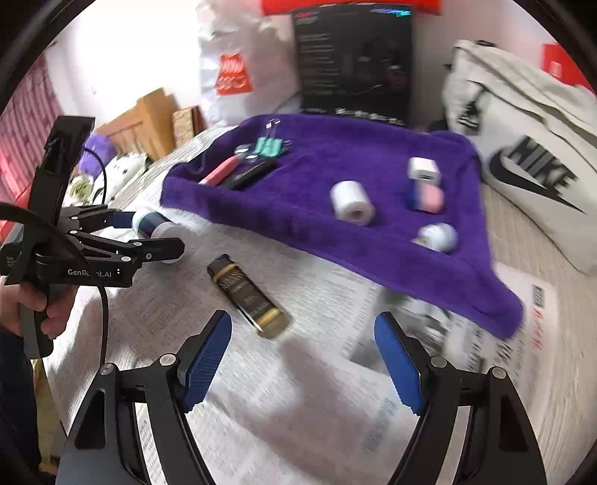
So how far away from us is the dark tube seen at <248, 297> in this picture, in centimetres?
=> From the viewpoint of this photo, the dark tube seen at <248, 297> is 15.7 cm away.
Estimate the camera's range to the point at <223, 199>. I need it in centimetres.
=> From the viewpoint of this photo, the point at <223, 199> is 19.8 cm away.
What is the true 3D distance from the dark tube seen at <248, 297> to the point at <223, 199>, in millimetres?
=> The actual distance between the dark tube seen at <248, 297> and the point at <223, 199> is close to 96 mm.
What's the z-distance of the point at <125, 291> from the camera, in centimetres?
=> The point at <125, 291> is at a depth of 17.8 cm.
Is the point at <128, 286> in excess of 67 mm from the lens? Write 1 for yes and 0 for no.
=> 1
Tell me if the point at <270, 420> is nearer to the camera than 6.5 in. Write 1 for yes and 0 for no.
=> 1
